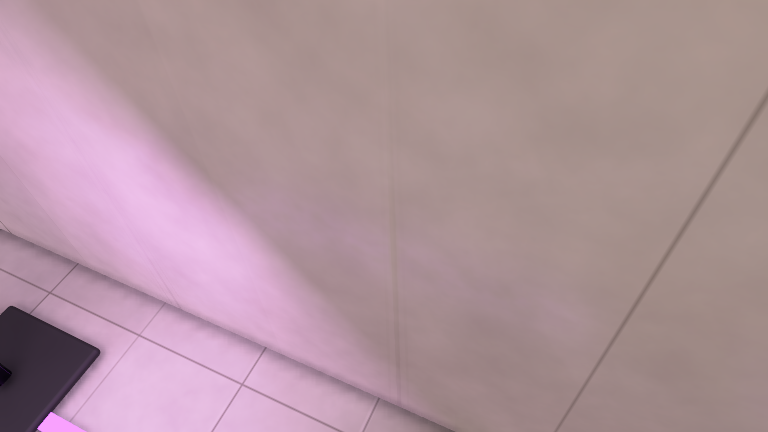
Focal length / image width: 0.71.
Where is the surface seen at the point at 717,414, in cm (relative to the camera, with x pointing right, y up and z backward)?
(42.6, -25.3, -70.4)

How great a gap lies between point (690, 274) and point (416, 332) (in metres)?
0.458

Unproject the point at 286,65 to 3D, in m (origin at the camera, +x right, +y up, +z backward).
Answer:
(-0.102, 0.158, -0.578)

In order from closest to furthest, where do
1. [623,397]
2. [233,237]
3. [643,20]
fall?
[643,20] < [623,397] < [233,237]

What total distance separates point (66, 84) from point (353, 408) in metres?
0.840

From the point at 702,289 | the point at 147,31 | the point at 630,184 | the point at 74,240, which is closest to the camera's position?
the point at 630,184

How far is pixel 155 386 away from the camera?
1.264 meters

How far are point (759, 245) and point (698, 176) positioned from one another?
9.3cm

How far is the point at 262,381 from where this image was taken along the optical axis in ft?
4.141

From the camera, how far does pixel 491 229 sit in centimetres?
62.9

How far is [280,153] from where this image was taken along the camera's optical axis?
0.700 m

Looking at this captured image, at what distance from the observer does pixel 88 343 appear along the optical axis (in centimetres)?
132.1

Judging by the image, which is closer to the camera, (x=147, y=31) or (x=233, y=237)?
(x=147, y=31)

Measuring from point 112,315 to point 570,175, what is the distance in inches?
49.30

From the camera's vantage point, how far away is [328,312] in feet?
3.285

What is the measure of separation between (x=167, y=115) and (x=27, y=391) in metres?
0.885

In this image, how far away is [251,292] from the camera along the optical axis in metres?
1.093

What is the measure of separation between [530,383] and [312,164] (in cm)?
48.9

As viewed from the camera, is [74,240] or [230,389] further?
[74,240]

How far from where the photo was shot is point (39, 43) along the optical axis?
756 mm

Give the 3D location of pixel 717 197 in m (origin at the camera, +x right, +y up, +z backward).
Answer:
(0.283, 0.016, -0.468)

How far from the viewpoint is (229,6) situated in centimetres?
55.1

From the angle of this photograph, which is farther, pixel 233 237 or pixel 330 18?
pixel 233 237
